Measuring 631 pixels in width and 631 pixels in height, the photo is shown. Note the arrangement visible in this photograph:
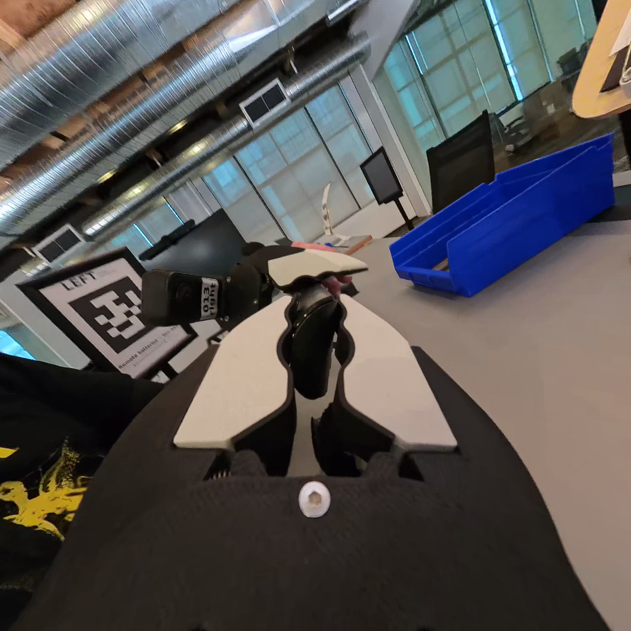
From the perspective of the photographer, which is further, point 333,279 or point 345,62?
point 345,62

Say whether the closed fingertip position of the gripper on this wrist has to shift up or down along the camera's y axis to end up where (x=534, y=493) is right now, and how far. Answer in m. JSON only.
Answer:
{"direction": "down", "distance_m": 0.045}

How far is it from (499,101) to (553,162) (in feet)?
20.426

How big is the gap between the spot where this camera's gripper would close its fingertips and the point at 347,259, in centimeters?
8.5

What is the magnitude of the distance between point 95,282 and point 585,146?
3.242ft

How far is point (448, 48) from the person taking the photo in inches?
176.41

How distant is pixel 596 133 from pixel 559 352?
504.3 cm

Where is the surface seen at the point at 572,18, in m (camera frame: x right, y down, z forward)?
(3.836, -4.424, 3.948)

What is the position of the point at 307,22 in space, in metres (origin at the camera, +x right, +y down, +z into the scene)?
(-0.082, -3.119, 2.815)

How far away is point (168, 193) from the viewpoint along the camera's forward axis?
14.747ft

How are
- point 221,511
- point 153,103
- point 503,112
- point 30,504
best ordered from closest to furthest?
point 221,511 → point 30,504 → point 153,103 → point 503,112

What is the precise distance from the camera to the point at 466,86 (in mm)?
4641

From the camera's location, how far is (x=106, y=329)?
629 mm

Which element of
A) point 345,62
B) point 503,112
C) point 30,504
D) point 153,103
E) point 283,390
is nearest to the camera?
point 283,390

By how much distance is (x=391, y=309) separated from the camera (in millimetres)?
551

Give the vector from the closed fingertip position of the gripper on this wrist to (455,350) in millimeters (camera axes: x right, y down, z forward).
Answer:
(177, 53, 192)

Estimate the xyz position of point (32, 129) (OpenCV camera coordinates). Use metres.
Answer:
(-2.276, -1.492, 2.126)

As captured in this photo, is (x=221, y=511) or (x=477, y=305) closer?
(x=221, y=511)

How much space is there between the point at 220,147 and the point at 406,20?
289.2 cm

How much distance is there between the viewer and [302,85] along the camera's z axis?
12.849 feet

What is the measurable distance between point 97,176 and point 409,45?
17.031ft

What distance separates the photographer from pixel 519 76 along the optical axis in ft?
14.786

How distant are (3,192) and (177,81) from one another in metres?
2.057

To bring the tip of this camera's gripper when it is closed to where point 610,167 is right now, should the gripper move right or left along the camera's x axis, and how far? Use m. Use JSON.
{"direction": "right", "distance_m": 0.430}

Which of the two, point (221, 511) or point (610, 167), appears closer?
point (221, 511)

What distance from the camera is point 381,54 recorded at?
385.4 cm

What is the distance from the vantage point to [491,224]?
37.9 cm
